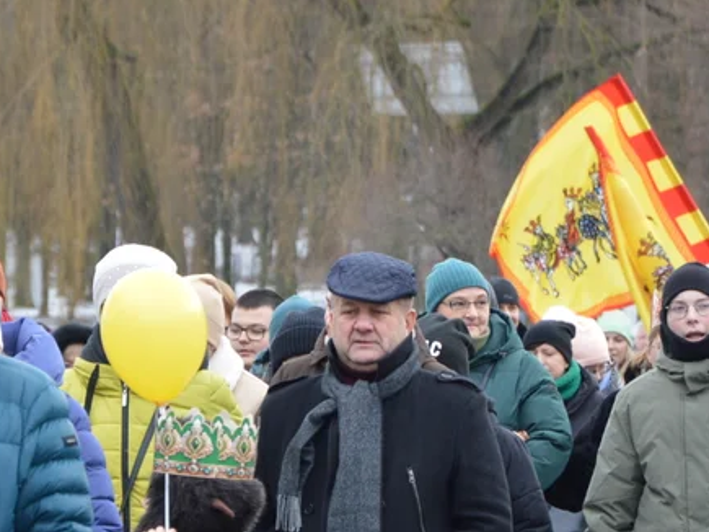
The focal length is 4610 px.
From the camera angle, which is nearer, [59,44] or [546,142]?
[546,142]

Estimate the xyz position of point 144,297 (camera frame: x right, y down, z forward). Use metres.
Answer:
(-0.53, 0.08, 11.68)

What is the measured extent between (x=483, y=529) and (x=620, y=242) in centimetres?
1228

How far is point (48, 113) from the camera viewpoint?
123 ft

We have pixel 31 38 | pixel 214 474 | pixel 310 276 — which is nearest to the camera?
pixel 214 474

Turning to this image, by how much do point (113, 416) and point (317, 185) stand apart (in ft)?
90.5

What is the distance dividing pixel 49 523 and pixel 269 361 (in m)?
6.04

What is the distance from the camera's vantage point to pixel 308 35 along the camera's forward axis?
3985 cm

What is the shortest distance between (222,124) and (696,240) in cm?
1567

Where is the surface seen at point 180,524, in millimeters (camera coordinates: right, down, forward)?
(-387, 574, 10226)

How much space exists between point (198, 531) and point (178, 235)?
28.4m

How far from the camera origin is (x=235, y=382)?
1328 centimetres

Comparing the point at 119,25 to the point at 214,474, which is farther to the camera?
the point at 119,25

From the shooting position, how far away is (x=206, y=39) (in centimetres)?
3869

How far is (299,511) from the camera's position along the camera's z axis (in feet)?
37.4

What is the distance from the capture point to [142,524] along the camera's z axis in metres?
10.5

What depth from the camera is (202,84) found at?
3888cm

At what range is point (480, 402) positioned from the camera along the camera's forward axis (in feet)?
37.6

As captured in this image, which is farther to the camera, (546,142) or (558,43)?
(558,43)

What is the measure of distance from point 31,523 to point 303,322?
4868 millimetres

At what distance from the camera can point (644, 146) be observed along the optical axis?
23.7 meters

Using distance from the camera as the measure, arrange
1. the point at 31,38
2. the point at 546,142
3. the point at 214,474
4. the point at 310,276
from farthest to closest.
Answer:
the point at 310,276 → the point at 31,38 → the point at 546,142 → the point at 214,474

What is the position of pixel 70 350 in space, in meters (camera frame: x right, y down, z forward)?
(-1.30, 0.38, 21.09)
